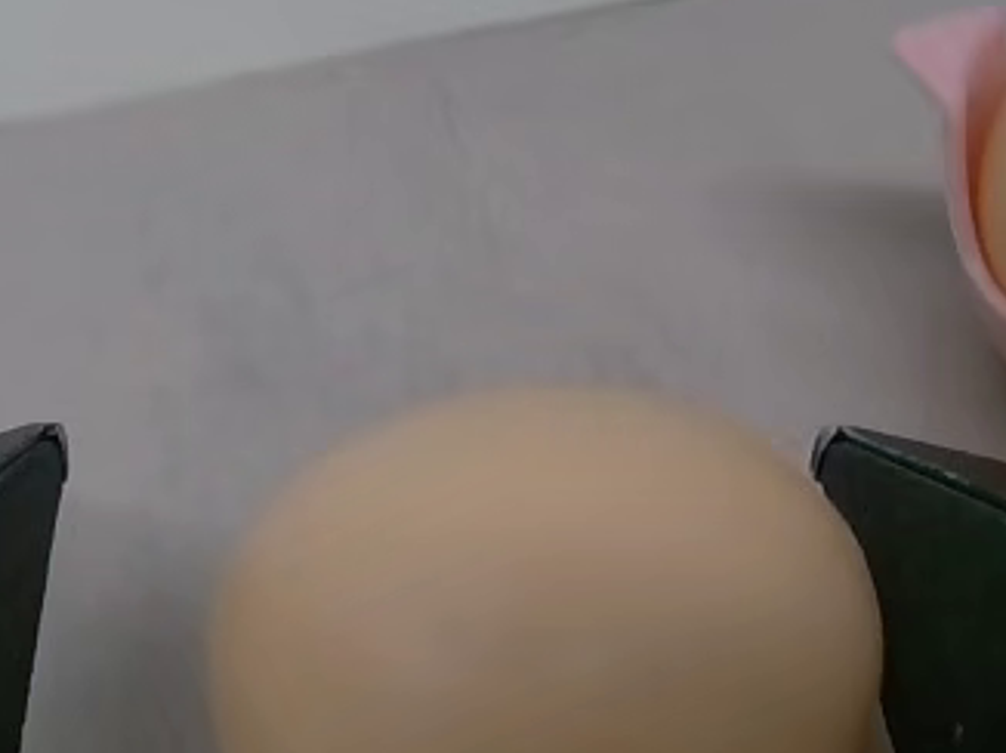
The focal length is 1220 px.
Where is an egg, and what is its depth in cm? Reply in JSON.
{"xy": [550, 640], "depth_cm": 7.2}
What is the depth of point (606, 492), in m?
0.076
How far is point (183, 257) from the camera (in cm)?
13.5
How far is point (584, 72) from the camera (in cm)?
15.3
